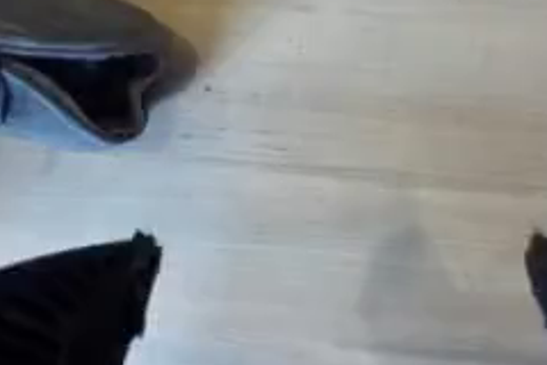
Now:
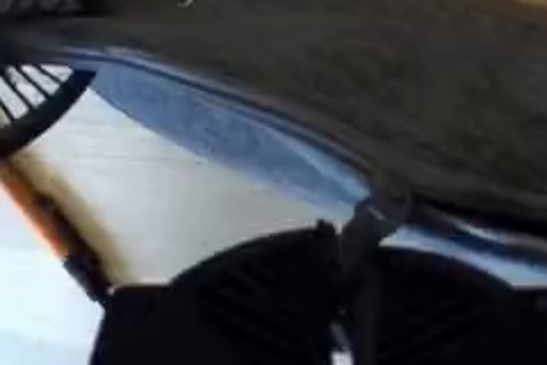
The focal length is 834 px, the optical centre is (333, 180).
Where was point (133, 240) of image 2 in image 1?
out of view
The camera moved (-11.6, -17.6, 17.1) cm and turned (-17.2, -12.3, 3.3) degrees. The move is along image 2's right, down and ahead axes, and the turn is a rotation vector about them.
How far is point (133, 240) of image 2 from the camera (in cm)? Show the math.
In image 1: out of view, so can't triangulate
Depth by eye ~ 38.4 cm
